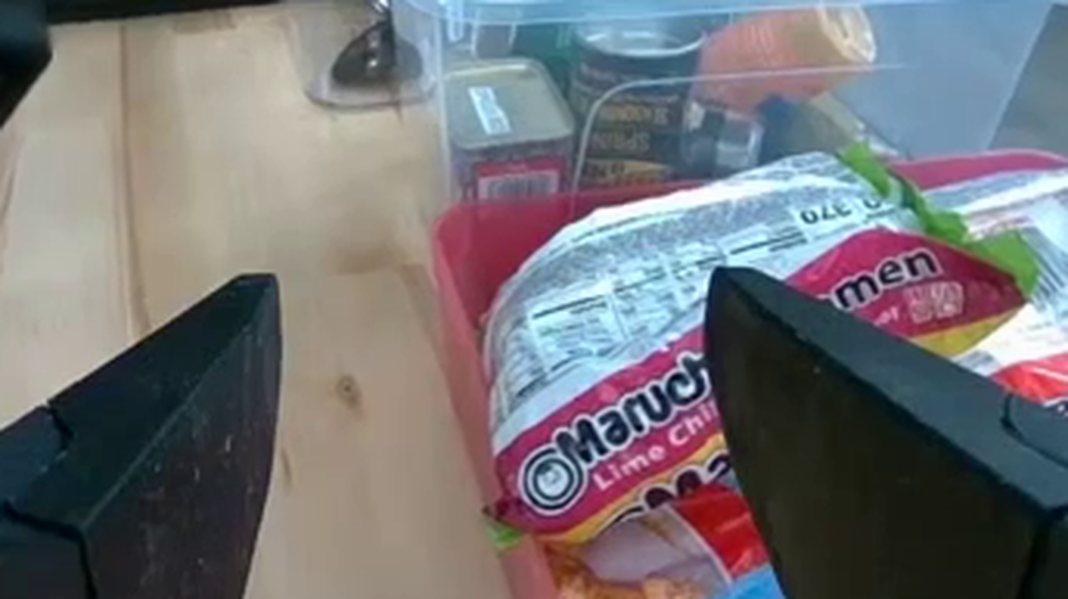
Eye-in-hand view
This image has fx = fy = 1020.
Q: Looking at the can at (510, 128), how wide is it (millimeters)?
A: 46mm
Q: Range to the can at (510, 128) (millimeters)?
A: 364mm
